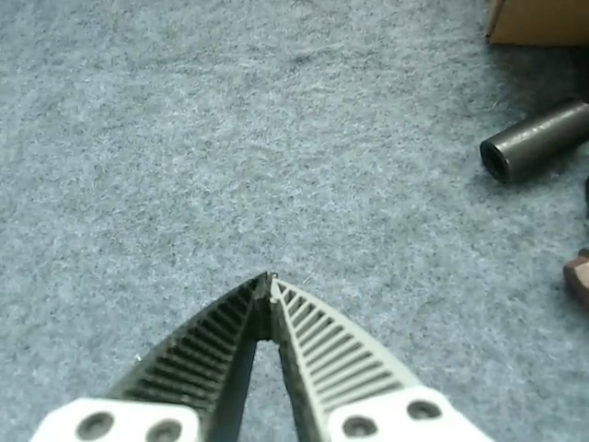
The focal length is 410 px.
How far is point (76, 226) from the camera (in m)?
0.19
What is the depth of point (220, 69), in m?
0.20
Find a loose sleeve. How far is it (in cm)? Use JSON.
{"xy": [538, 138], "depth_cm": 14.5}
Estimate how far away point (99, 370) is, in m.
0.17
